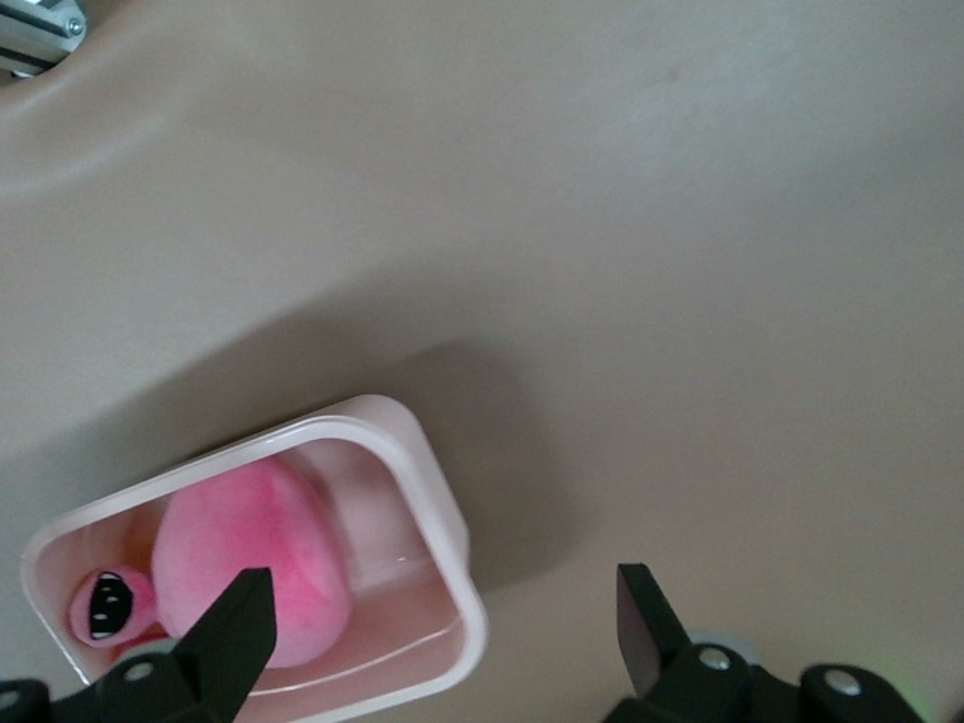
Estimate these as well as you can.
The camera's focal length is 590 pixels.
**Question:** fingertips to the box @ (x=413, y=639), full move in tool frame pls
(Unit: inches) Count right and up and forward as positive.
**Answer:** -1.9, -8.2, +12.0

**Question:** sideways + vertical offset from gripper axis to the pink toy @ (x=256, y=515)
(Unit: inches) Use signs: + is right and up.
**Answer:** -6.3, -3.4

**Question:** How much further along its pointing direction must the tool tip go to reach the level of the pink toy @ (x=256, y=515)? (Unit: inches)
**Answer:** 10.5

